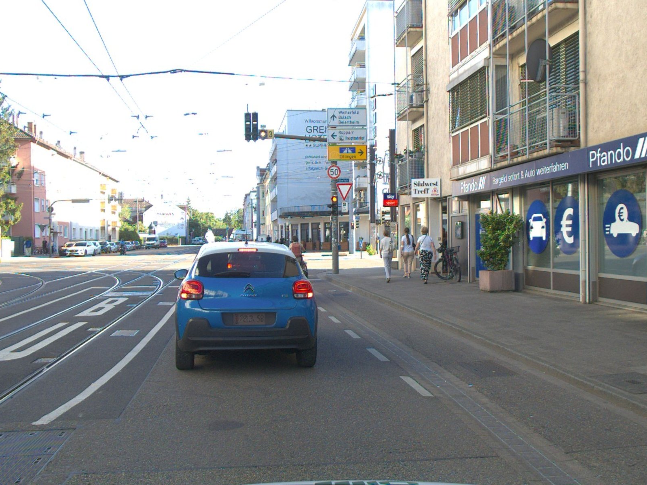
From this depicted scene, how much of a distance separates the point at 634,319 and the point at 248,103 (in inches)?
779

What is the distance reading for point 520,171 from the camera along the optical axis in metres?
14.9

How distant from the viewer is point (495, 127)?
52.9ft

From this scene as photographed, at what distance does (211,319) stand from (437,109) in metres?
16.8

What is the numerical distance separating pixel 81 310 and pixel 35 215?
63.2 metres

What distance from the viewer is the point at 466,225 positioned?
2021 cm

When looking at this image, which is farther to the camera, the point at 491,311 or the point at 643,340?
the point at 491,311

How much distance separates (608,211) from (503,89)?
519cm

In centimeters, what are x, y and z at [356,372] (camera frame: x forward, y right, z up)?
(767, 39, -145)

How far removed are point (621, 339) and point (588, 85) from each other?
19.9 feet

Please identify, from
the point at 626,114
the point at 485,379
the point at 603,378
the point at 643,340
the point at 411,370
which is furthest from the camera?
the point at 626,114

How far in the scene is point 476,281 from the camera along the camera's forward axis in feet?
63.1

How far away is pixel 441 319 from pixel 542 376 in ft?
14.3

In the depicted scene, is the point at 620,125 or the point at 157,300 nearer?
the point at 620,125

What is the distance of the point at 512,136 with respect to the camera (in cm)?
1623

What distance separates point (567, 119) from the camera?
13.2 meters

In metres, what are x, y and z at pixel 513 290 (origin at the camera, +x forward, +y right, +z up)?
(15.90, 4.65, -1.12)

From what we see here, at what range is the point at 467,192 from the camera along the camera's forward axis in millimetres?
18230

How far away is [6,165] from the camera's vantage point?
69.5 m

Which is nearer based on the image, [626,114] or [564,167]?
[626,114]

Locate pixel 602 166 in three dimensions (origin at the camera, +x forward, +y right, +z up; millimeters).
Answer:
(11627, 5008, 1295)

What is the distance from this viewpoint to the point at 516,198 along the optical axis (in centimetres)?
1624

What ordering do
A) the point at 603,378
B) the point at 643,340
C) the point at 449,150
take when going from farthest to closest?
1. the point at 449,150
2. the point at 643,340
3. the point at 603,378
